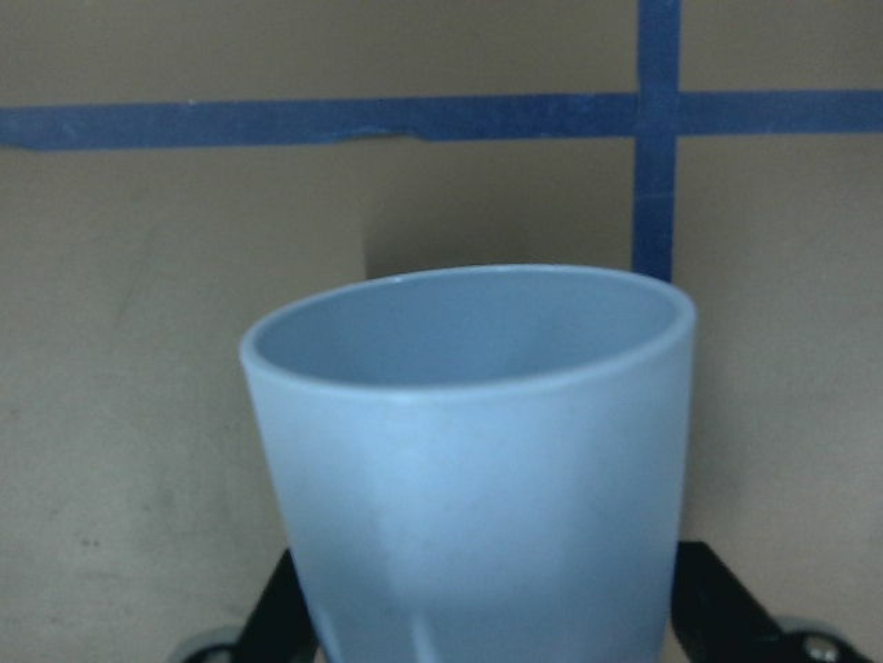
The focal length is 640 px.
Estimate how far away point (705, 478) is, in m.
0.169
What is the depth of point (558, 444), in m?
0.092
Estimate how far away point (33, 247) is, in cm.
15.2
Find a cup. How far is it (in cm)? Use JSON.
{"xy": [473, 427], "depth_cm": 8.8}
